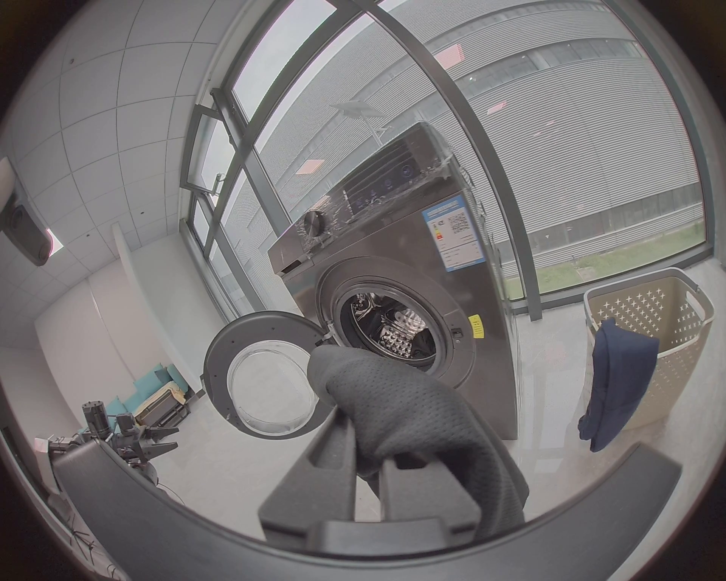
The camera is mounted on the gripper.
### Which of point (377,236) and point (258,256) is at the greater distance from the camera?
point (258,256)

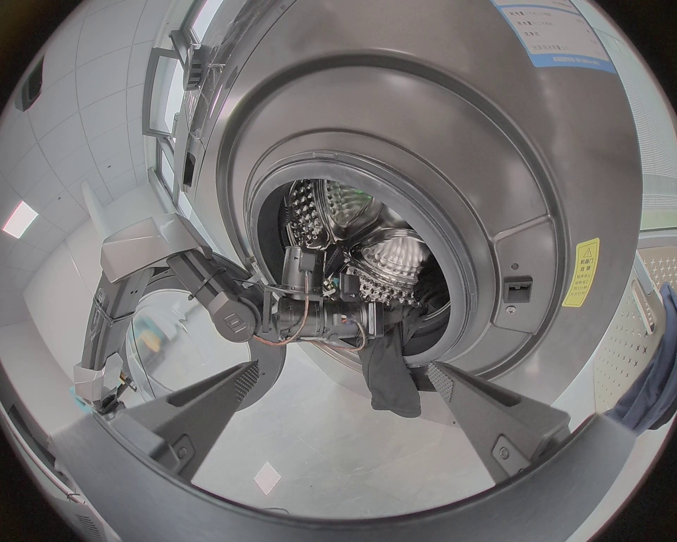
### Which of point (457,121) and point (343,358) is at the greater distance from the camera?
point (343,358)

